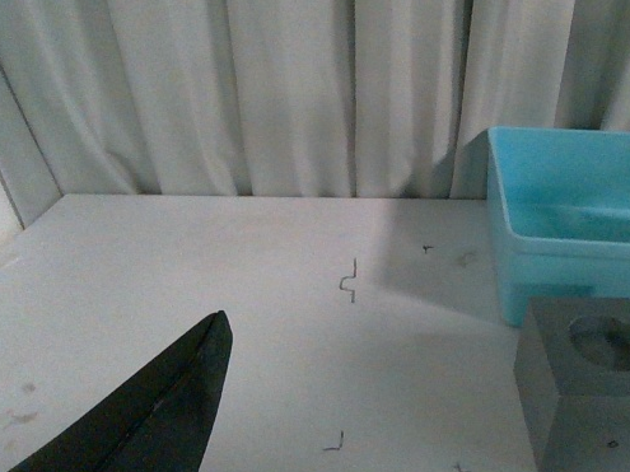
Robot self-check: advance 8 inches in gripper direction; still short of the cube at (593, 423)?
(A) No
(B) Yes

(A) No

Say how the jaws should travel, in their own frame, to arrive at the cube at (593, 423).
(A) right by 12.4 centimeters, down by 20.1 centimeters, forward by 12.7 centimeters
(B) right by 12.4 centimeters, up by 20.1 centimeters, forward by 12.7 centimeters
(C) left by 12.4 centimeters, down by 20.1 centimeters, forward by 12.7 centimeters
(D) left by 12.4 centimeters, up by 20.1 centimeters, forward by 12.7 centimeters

(A) right by 12.4 centimeters, down by 20.1 centimeters, forward by 12.7 centimeters

